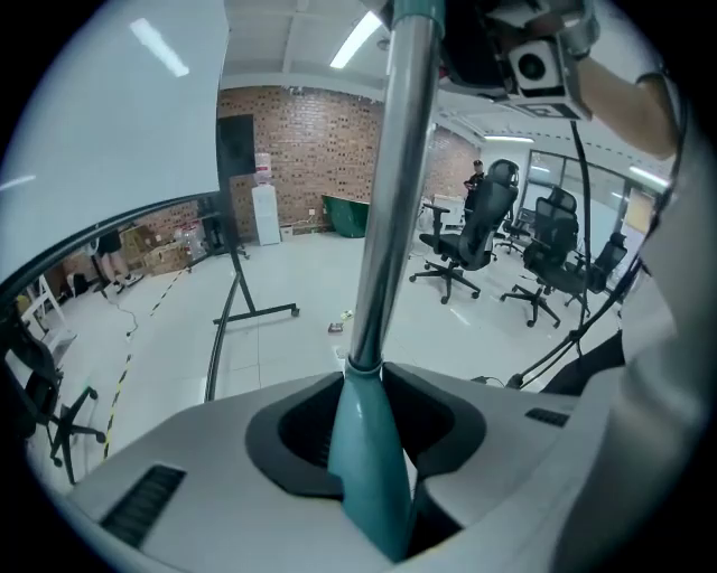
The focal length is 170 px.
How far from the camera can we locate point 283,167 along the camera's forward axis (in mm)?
2101

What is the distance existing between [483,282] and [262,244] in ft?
9.55

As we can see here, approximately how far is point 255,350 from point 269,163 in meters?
2.29

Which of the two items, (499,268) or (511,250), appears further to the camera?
(511,250)

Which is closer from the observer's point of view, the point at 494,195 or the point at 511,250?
the point at 494,195

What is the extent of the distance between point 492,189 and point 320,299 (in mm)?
1430

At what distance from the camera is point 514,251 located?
2.96m

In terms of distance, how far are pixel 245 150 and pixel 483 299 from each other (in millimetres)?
2869

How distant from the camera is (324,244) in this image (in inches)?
92.44

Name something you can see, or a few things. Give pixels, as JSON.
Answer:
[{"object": "silver pole", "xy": [385, 223]}]

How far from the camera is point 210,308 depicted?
1.07 metres

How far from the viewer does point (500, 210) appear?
92.0 cm

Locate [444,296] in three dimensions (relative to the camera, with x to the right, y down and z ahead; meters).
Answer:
(0.746, 0.110, 1.386)

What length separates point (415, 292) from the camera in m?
1.41

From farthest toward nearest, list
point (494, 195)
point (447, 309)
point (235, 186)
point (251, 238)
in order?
point (251, 238), point (235, 186), point (447, 309), point (494, 195)

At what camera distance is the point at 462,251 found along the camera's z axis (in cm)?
107.4

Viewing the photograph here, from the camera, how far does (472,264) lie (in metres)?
1.12

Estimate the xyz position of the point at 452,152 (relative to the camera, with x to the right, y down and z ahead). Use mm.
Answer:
(2256, -3203, 3172)
